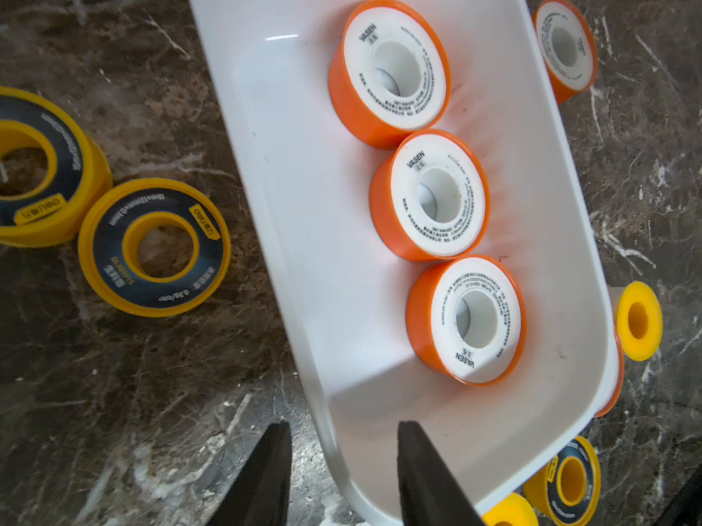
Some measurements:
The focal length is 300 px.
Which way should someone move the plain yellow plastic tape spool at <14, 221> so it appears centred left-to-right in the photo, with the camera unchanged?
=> Right
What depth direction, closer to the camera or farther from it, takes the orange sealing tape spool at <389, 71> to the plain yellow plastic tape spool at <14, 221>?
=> Closer
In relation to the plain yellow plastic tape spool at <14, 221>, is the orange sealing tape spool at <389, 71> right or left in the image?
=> Right
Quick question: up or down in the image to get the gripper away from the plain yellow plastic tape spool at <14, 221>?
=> Down
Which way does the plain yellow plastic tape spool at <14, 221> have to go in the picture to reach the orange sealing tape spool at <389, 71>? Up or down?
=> Up
